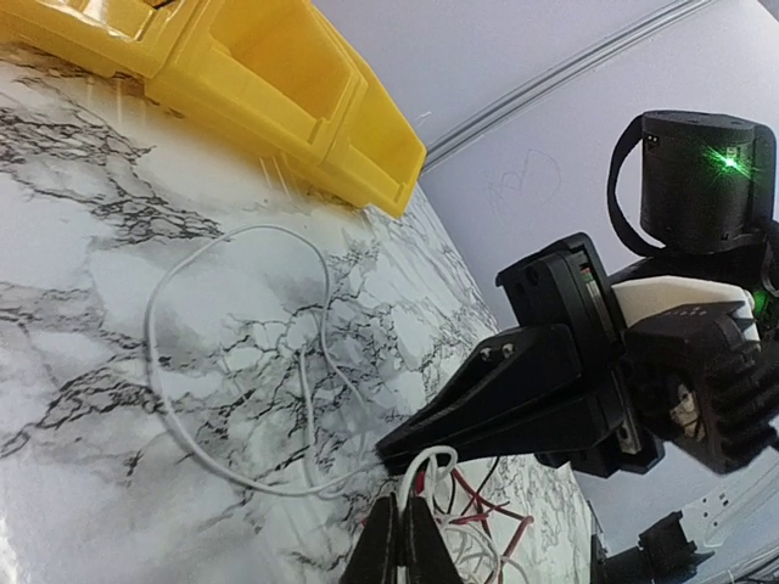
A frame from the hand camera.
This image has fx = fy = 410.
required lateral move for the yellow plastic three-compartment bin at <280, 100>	Left.
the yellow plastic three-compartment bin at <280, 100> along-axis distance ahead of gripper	6 inches.
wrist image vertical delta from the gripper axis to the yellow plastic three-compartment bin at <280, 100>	Up by 4 inches.
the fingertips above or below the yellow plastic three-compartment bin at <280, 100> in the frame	Below.
